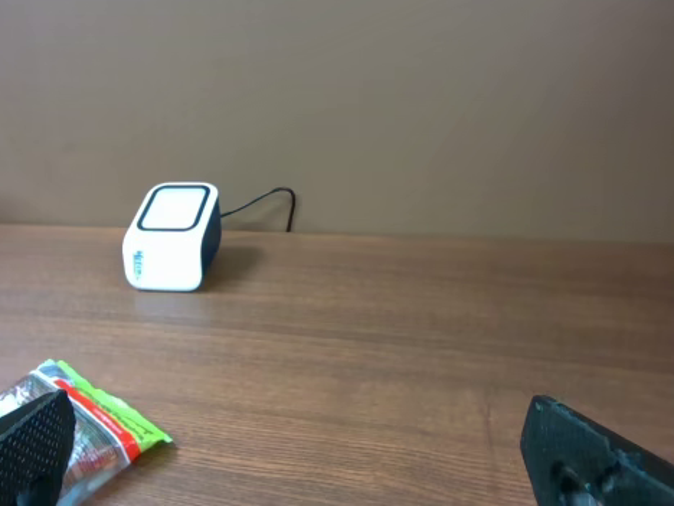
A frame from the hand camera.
**Question:** How wide does the hand have to open to take the white barcode scanner in centimeters? Just the number.
**Answer:** 10.5

